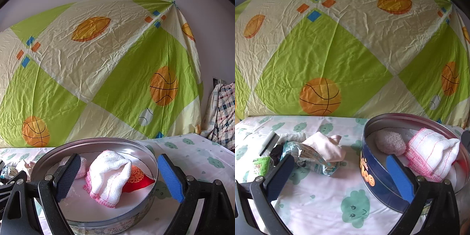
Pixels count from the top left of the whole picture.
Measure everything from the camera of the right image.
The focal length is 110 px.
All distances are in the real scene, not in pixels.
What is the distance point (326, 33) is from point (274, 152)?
349 mm

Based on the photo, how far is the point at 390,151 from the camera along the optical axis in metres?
0.22

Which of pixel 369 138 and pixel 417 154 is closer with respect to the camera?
pixel 417 154

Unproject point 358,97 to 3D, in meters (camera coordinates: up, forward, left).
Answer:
(0.067, 0.369, -0.020)

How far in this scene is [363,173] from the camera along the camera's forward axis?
6.74 inches

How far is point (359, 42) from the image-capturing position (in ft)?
0.90

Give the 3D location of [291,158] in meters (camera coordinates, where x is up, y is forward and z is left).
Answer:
(-0.041, 0.091, 0.059)

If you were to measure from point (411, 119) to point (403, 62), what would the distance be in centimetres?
18.5

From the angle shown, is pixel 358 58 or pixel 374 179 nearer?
pixel 374 179

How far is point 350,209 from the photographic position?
0.12 m

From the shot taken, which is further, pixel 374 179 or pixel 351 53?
pixel 351 53

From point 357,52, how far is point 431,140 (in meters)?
0.30

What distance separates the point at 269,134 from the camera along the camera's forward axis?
7.63 inches

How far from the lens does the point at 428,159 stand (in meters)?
0.17

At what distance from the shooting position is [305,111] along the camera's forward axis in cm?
38.4

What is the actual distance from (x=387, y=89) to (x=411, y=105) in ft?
0.41

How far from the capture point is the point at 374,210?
0.12m
